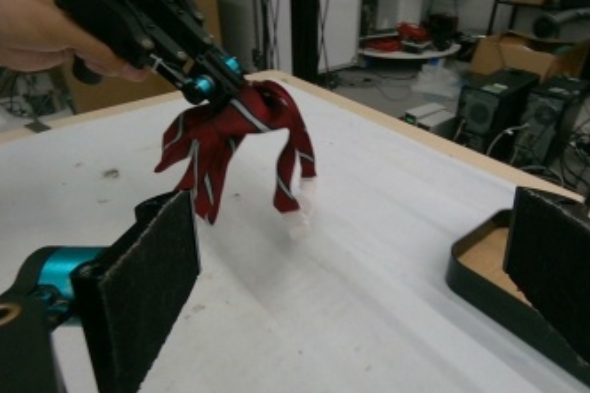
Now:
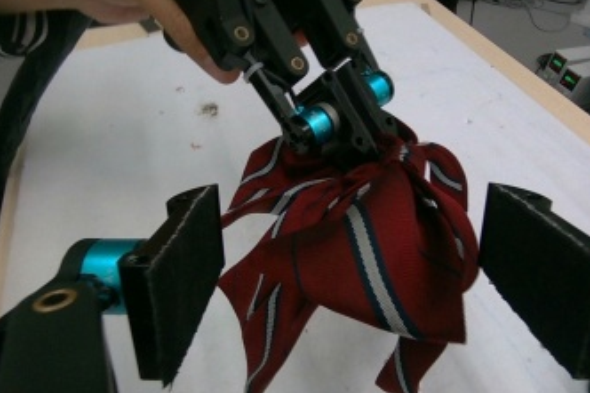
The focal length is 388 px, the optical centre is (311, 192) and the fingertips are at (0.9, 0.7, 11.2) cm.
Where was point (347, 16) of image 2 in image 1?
[200, 28]
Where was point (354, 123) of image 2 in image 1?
[223, 81]
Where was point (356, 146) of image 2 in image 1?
[227, 92]
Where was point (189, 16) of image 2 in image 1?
[108, 44]
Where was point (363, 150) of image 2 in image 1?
[231, 93]
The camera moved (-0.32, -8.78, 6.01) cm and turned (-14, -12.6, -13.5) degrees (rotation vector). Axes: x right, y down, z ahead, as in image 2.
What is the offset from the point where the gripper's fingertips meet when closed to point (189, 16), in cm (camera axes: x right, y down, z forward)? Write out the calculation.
In image 1: (108, 44)
Lens distortion: small
Corrected for the turn = (108, 44) rotated by (14, 12.6, 13.5) degrees = (238, -98)
Shift in y = -98 - 16 = -114 px
Pixels from centre = -98 - 192 = -290 px
Depth = (focal length * move down - pixels from centre * move ahead) / shift = (388 * (-8.78) - (-290) * 6.01) / (-114) = (-3406.64 - (-1742.9)) / (-114) = -1663.74 / (-114) = 14.6 cm
Right of the camera = (x - centre x) * depth / focal length = (189 - 311) * 14.6 / 388 = -4.6 cm
Down from the camera = (y - centre y) * depth / focal length = (16 - 192) * 14.6 / 388 = -6.6 cm
Offset = (right, down, depth) - fingertips = (-4.6, -6.6, 14.6) - (0.9, 0.7, 11.2) = (-5.5, -7.3, 3.4) cm
If I closed now, would that point be between the fingertips? no
